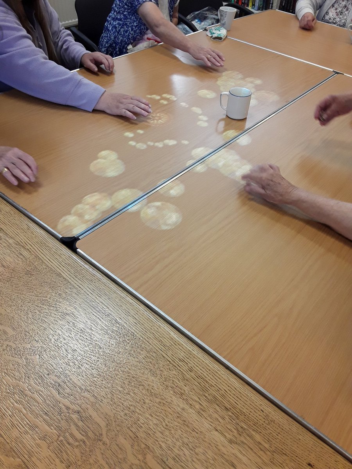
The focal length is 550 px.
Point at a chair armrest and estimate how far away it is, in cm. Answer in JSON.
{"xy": [84, 40], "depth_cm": 240.6}
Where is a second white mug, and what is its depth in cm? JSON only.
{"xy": [237, 102], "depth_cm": 177.6}
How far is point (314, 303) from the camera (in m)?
1.33
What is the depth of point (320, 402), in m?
1.20
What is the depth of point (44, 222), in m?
1.44
